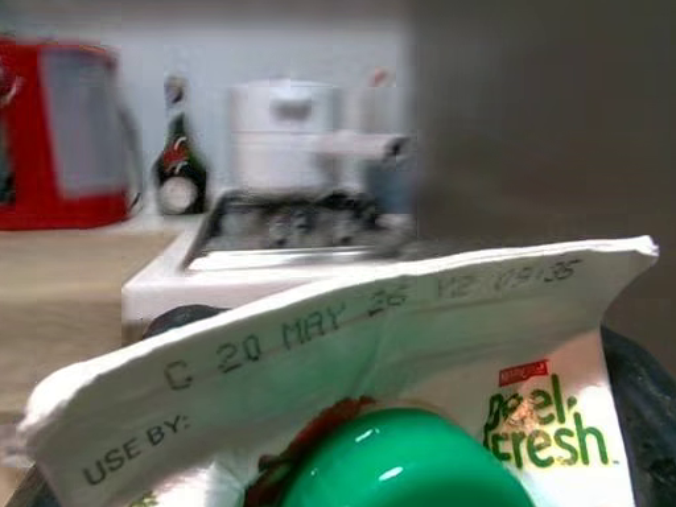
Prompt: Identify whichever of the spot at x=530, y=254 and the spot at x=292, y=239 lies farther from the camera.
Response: spot at x=292, y=239

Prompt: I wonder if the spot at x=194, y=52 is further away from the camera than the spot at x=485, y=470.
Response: Yep

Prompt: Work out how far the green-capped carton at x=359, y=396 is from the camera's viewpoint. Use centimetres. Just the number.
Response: 6.6

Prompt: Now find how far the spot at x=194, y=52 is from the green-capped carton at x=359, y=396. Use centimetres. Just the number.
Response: 97.9

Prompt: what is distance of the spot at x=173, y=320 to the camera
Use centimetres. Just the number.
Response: 6.8

